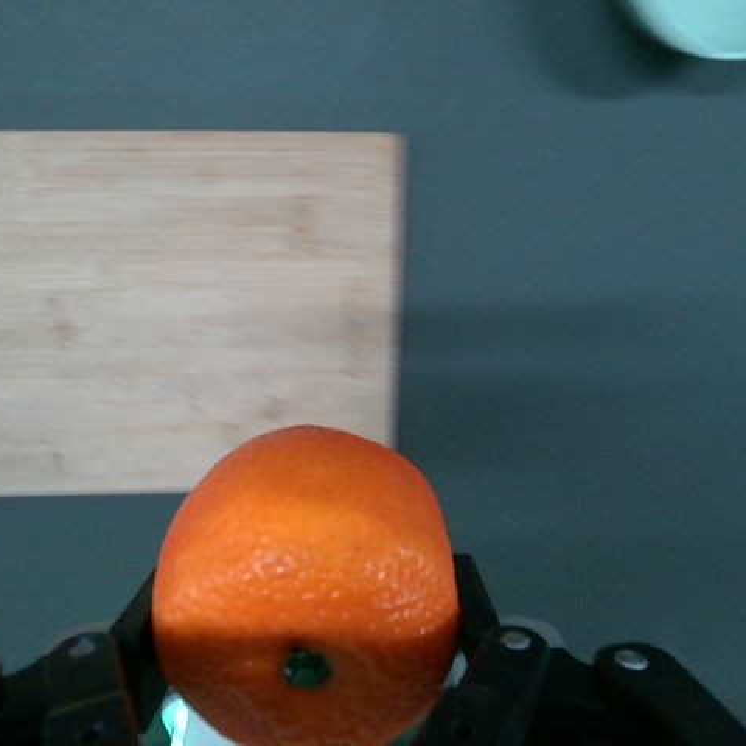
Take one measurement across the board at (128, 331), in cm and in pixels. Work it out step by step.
Actual span ~ 23.9 cm
Opposite edges: (128, 491), (129, 132)
Apparent span = sqrt((129 - 128)**2 + (491 - 132)**2) = 359 px
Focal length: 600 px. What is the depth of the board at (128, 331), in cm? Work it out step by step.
Distance = focal length * actual span / apparent span = 600 * 23.9 / 359 = 39.9 cm
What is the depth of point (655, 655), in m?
0.103
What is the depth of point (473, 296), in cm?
40.4
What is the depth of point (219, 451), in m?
0.423
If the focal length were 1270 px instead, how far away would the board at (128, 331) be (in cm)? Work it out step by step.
Distance = focal length * actual span / apparent span = 1270 * 23.9 / 359 = 84.5 cm
